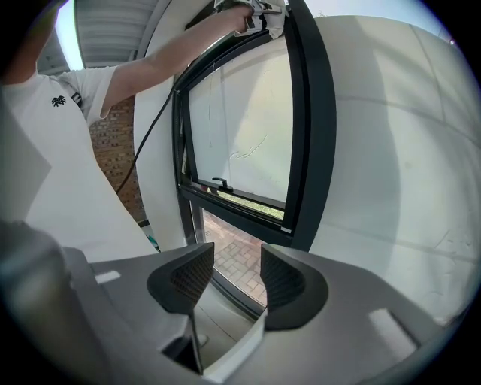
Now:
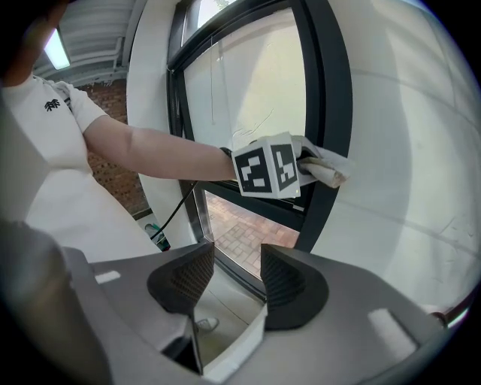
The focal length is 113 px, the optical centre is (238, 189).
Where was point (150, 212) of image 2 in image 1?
[147, 223]
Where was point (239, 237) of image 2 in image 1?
[234, 256]
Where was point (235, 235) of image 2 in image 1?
[231, 253]
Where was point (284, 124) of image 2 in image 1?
[275, 150]
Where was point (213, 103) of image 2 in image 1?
[213, 126]
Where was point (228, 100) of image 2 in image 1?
[226, 124]
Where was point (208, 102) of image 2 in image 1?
[209, 125]
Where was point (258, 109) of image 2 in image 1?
[253, 134]
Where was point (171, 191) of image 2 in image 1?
[170, 203]
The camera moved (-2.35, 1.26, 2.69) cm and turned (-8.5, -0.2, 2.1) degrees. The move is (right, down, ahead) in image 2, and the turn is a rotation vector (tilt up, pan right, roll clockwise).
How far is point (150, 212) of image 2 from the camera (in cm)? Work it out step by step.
Same point in image 1: (147, 223)
Lens distortion: too large to triangulate
Depth ≈ 167.5 cm
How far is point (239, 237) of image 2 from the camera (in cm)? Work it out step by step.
Same point in image 1: (234, 256)
Lens distortion: too large to triangulate
Depth ≈ 139.8 cm
